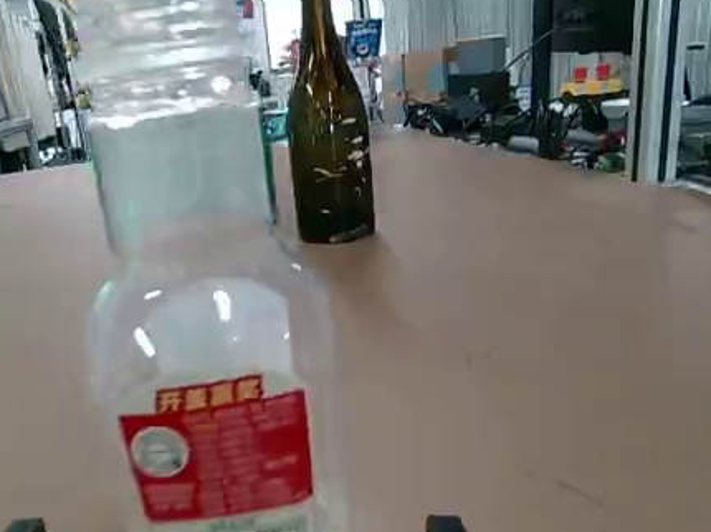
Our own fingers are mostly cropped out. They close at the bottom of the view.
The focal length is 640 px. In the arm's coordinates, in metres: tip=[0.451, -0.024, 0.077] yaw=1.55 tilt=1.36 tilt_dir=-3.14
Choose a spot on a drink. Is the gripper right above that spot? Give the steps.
Drink: at (219, 394)
Going straight down, the gripper lands at: (243, 519)
Error right in the image ≈ 0.001 m
Error up in the image ≈ -0.008 m (measured in the arm's xy plane; from this camera angle, the point appears above the landing spot)
Image right, in the arm's axes = (cos(yaw), sin(yaw)) = (cos(1.55), sin(1.55)) = (0.021, 1.000)
Image up, in the arm's axes = (-sin(yaw), cos(yaw)) = (-1.000, 0.021)
Move = error right × image right + error up × image up = 0.001 × (0.021, 1.000) + (-0.008) × (-1.000, 0.021) = (0.008, 0.001) m
Target = tip + move = (0.451, -0.024) + (0.008, 0.001) = (0.459, -0.023) m
Length of the move = √(0.008² + 0.001²) = 0.008 m
Lined up (within 0.02 m)? 0.008 < 0.02, so yes
